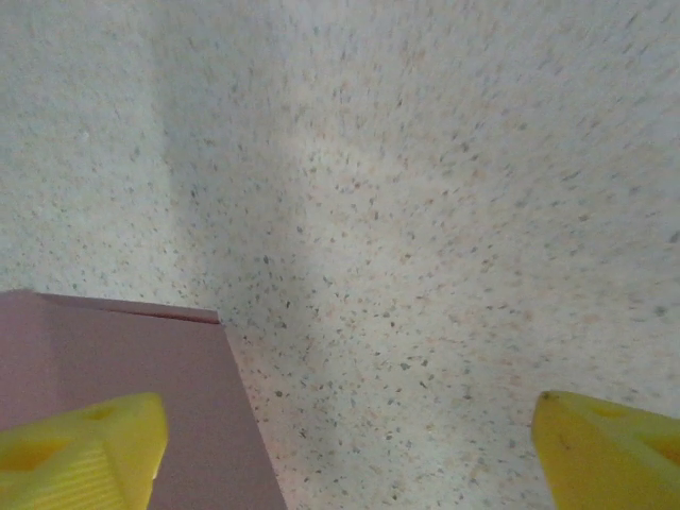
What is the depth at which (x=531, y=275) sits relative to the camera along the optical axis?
0.190m

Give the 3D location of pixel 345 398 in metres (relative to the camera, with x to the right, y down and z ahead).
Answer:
(0.002, 0.071, 0.212)

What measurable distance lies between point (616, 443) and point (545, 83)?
0.186 meters

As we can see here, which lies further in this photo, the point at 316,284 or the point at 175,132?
the point at 175,132

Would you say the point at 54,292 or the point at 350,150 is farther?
the point at 54,292

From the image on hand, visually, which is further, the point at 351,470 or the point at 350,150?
the point at 350,150

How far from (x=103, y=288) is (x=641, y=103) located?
32.6cm

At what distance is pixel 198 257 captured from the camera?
25.8cm

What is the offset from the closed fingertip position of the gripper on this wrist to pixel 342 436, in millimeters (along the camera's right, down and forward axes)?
(-1, 55, 116)

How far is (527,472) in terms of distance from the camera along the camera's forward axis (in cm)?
17.8

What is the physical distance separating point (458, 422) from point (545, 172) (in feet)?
0.406

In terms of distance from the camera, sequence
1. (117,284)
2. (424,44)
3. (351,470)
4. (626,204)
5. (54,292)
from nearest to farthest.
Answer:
(626,204)
(351,470)
(424,44)
(117,284)
(54,292)

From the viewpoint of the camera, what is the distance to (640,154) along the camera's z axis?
18.2cm

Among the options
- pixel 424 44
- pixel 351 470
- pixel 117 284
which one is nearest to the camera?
pixel 351 470

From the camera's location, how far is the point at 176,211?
0.270m

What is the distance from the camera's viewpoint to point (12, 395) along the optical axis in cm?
11.7

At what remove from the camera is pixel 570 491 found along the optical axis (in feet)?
0.262

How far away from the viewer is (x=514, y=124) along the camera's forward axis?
0.203m

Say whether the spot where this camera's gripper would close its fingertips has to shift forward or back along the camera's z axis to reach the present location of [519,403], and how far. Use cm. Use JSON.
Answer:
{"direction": "forward", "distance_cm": 9.1}

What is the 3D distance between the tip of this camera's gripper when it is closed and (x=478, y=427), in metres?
0.120

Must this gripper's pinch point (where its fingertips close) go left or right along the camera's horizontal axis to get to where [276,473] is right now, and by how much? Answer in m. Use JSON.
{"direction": "left", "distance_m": 0.036}

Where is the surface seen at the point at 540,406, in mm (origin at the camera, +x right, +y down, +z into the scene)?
(44, 32, 91)

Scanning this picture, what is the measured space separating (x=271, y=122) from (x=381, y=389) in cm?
16.8

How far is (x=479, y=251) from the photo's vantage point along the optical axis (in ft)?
0.655

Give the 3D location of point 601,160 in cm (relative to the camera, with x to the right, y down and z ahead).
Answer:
(11.8, -4.5, 18.7)

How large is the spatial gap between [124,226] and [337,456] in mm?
205

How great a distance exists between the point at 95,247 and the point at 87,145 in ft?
0.269
